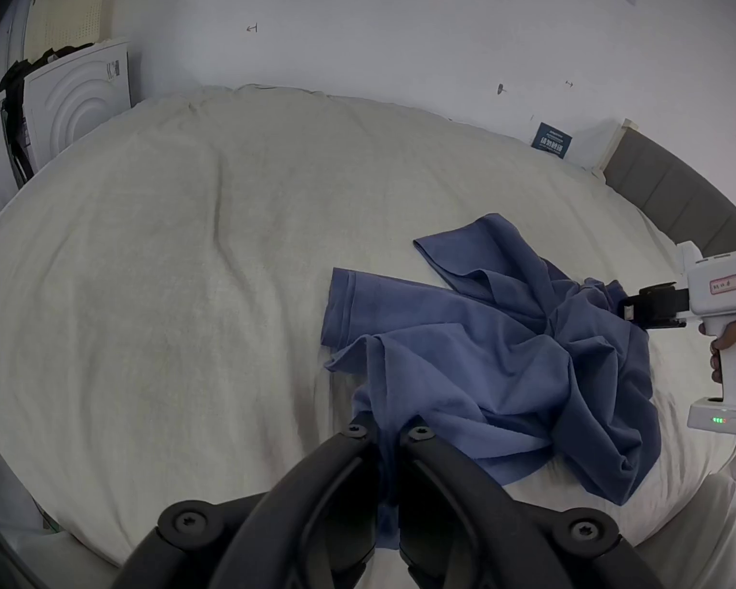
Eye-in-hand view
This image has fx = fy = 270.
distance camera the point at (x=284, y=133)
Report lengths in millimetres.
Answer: 443 mm
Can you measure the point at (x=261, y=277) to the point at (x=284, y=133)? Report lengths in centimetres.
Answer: 36.4 cm
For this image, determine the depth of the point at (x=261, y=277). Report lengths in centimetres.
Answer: 22.7 cm
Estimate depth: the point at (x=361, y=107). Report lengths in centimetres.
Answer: 69.4 cm
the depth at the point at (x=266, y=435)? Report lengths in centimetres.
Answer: 15.2 cm
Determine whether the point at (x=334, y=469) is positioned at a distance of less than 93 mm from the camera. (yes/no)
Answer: Yes
